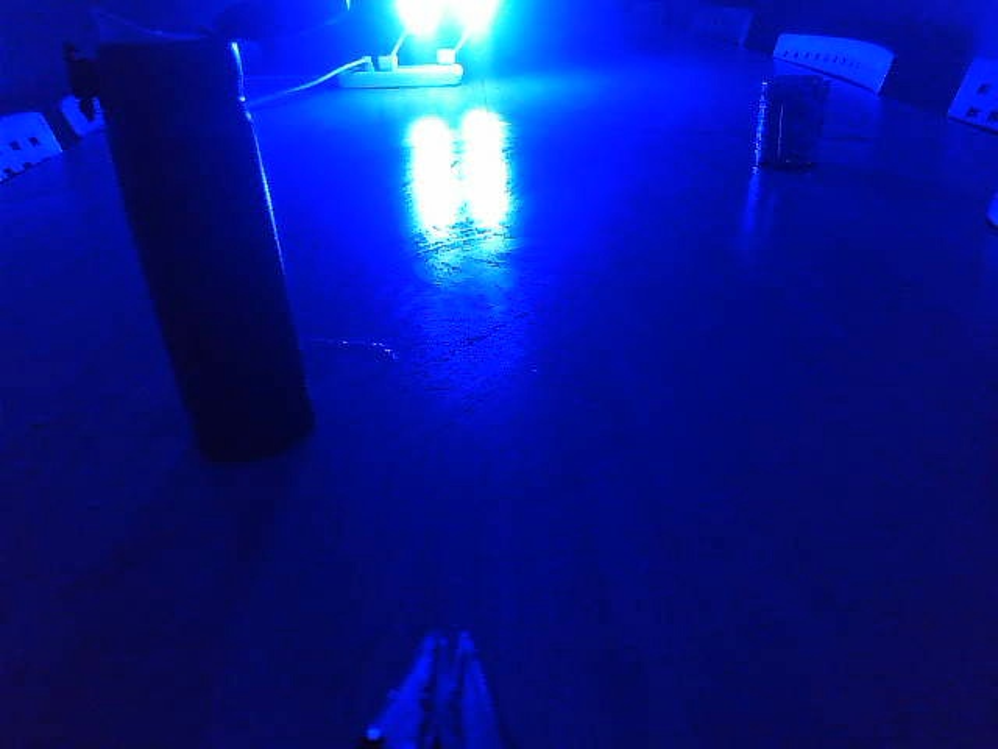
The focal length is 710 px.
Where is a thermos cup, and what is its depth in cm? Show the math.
Location: (205, 252)
Edge pixels: (158, 37), (253, 457)
Apparent span = sqrt((253 - 158)^2 + (457 - 37)^2) = 431 px
Actual span ≈ 20.4 cm
Distance from the camera = focal length * actual span / apparent span = 710 * 20.4 / 431 = 33.6 cm
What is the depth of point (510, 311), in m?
0.53
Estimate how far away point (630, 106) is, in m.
1.24
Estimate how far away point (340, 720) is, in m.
0.24
